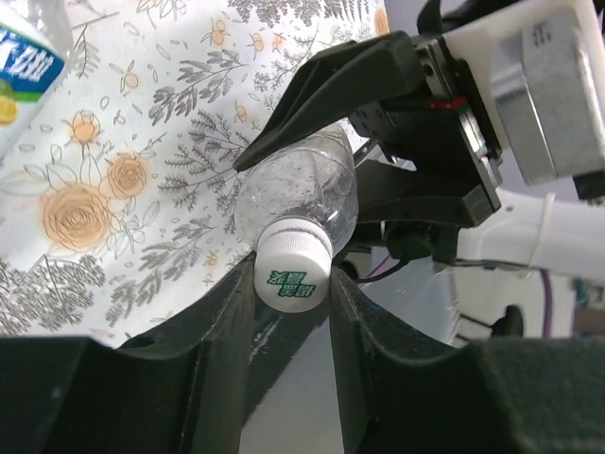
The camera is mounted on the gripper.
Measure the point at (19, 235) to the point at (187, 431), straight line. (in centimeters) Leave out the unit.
19.6

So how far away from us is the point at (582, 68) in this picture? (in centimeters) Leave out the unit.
9.5

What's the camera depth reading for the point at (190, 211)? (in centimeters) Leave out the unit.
29.2

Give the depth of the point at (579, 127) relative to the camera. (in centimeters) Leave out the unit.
10.4

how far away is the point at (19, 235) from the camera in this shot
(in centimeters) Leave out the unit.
20.5

